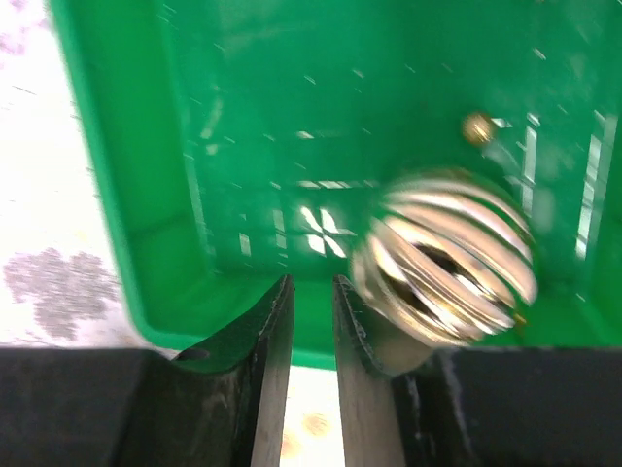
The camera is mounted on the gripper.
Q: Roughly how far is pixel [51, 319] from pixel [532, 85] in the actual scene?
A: 39.4 centimetres
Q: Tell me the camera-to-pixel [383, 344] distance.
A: 8.1 centimetres
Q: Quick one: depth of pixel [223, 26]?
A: 20.1 centimetres
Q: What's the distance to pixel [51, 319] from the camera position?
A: 33.3 centimetres
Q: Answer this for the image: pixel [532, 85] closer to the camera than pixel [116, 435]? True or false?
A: false
